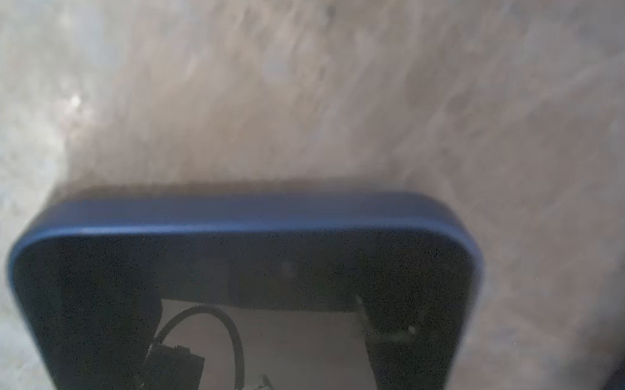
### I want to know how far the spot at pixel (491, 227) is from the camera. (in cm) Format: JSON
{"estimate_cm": 7.1}

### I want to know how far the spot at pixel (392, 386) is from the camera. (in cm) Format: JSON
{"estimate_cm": 7.8}

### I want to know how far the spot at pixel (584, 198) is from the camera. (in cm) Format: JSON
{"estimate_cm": 7.0}

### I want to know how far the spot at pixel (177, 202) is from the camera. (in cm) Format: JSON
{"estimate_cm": 6.0}

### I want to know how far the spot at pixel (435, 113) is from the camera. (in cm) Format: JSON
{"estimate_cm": 6.0}

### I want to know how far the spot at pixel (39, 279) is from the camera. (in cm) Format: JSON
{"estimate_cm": 5.9}

